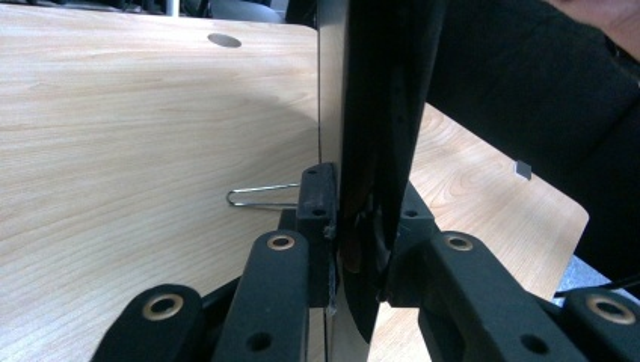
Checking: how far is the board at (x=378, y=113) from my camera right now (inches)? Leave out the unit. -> 2.4
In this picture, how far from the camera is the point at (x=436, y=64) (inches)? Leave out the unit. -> 50.7
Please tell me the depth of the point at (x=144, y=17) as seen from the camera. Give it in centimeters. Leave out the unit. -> 46.9
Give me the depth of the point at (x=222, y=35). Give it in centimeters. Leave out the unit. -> 50.8
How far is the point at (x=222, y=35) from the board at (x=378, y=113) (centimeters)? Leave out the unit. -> 52.2
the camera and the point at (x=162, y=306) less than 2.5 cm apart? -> no
